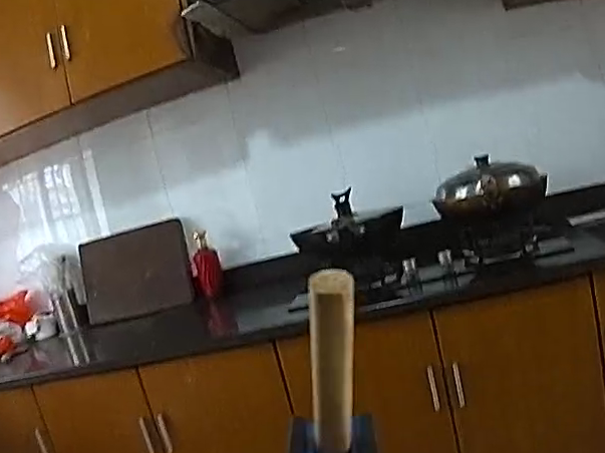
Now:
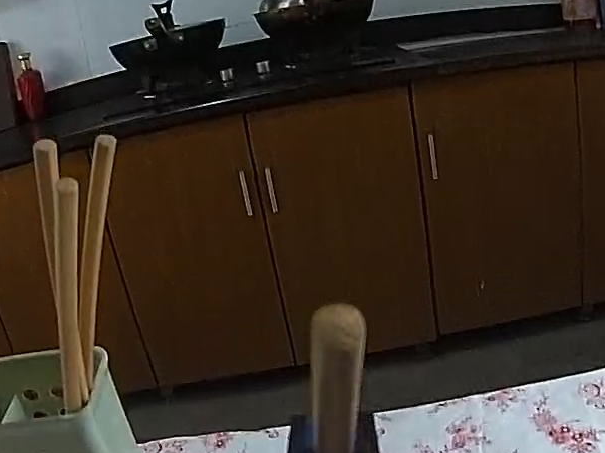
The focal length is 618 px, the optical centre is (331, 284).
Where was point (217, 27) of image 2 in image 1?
[396, 216]
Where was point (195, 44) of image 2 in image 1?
[376, 235]
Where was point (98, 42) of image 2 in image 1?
[275, 222]
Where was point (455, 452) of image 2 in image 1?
out of view
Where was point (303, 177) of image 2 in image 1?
[489, 371]
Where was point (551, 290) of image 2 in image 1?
out of view
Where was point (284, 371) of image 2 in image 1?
out of view
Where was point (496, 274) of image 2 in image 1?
out of view
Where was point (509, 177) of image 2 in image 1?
out of view
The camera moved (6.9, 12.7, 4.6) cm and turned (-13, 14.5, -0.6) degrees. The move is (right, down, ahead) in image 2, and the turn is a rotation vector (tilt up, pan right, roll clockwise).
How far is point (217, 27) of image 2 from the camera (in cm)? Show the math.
Match in image 1: (396, 216)
Lens distortion: too large to triangulate
Depth ≈ 149.6 cm
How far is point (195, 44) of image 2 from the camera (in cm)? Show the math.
Match in image 1: (376, 235)
Lens distortion: too large to triangulate
Depth ≈ 145.2 cm
